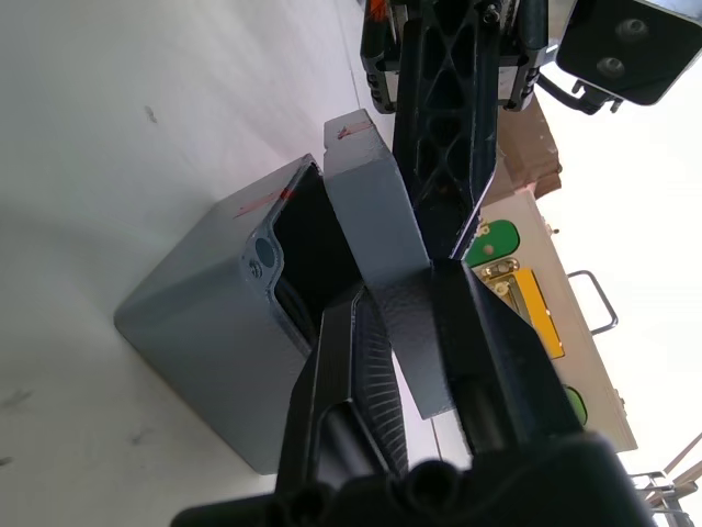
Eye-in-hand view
Question: distance from camera to the box at (214, 323)?
Answer: That's 10.4 centimetres.

Question: I want to know how far point (140, 42) is from the camera.
Answer: Looks like 13.6 centimetres.

Question: Tell me how far into the scene point (368, 453) sits, measured from the camera.
Answer: Estimated at 6.6 centimetres.

Question: please estimate depth for point (87, 486)
Answer: Depth: 9.4 centimetres.

Question: is point (392, 433) nearer to camera compared to point (213, 19)
Answer: yes

Question: What's the straight distance from point (213, 19) over to the box at (214, 323)?
Answer: Roughly 15.0 centimetres.

